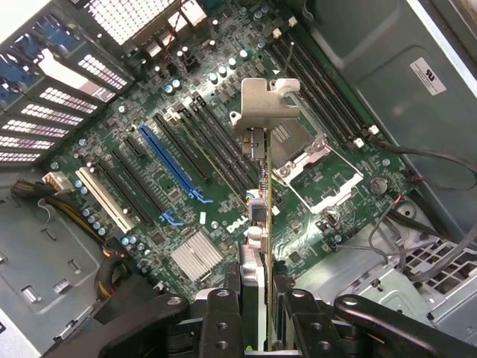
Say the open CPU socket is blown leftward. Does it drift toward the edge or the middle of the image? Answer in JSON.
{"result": "the middle"}
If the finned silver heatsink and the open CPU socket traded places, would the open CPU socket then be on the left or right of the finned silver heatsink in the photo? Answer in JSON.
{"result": "left"}
